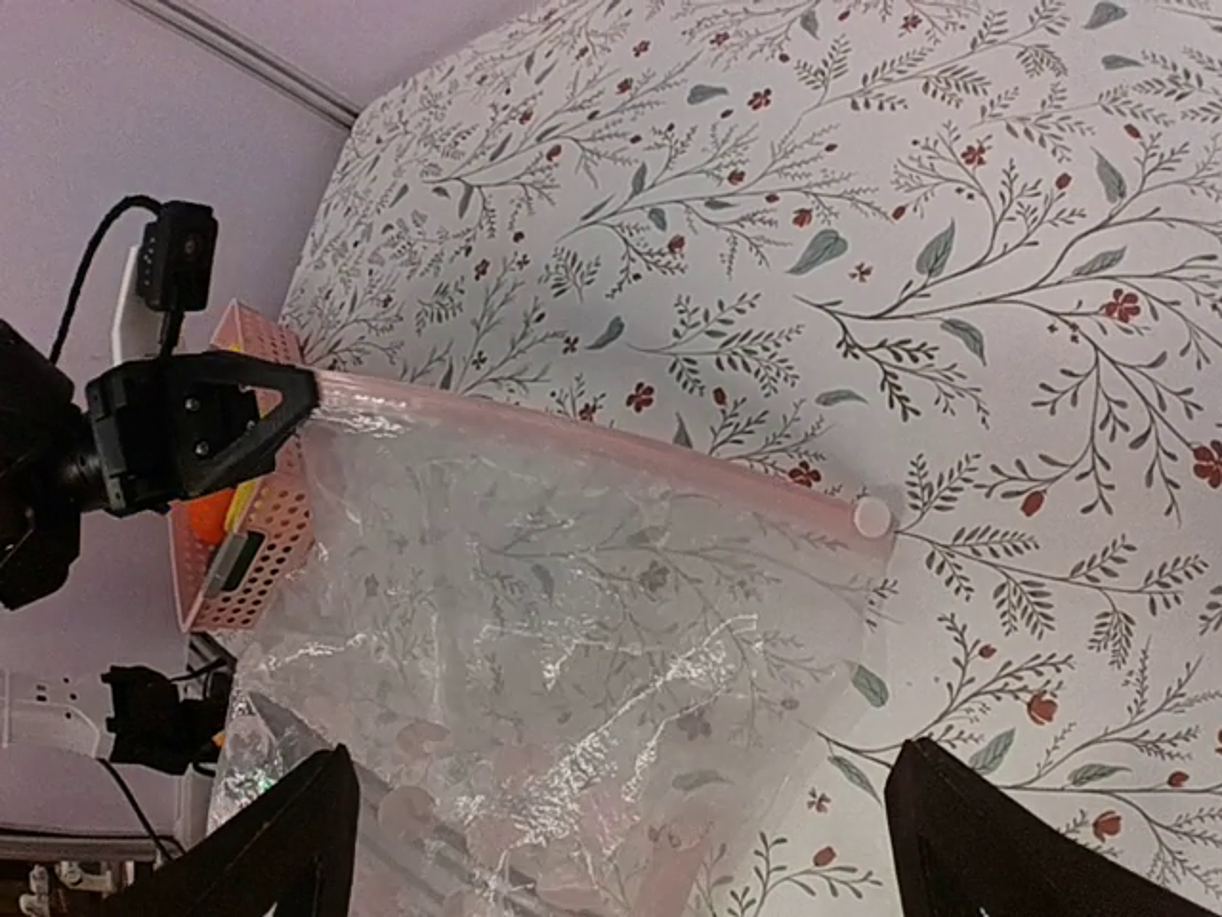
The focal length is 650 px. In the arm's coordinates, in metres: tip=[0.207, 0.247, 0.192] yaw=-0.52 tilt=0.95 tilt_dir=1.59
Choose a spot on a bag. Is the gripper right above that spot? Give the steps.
Bag: at (571, 652)
Where the gripper would land: (889, 700)
Offset right in the picture ≈ -0.161 m
Offset up in the picture ≈ 0.029 m
Picture right, in the arm's axes = (cos(yaw), sin(yaw)) = (cos(-0.52), sin(-0.52)) = (0.868, -0.497)
Picture up, in the arm's axes = (-sin(yaw), cos(yaw)) = (0.497, 0.868)
Move = offset right · picture right + offset up · picture up = -0.161 · (0.868, -0.497) + 0.029 · (0.497, 0.868) = (-0.125, 0.105) m
New position = tip + move = (0.207, 0.247) + (-0.125, 0.105) = (0.082, 0.352) m
Length of the move = √((-0.125)² + 0.105²) = 0.163 m
Lined up (within 0.02 m)? 0.163 ≥ 0.02, so no
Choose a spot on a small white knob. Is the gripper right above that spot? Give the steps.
Small white knob: at (871, 516)
Where the gripper would land: (889, 700)
Offset right in the picture ≈ 0.001 m
Offset up in the picture ≈ 0.074 m
Picture right, in the arm's axes = (cos(yaw), sin(yaw)) = (cos(-0.52), sin(-0.52)) = (0.868, -0.497)
Picture up, in the arm's axes = (-sin(yaw), cos(yaw)) = (0.497, 0.868)
Move = offset right · picture right + offset up · picture up = 0.001 · (0.868, -0.497) + 0.074 · (0.497, 0.868) = (0.038, 0.064) m
New position = tip + move = (0.207, 0.247) + (0.038, 0.064) = (0.245, 0.311) m
Length of the move = √(0.038² + 0.064²) = 0.074 m
Lined up (within 0.02 m)? 0.074 ≥ 0.02, so no
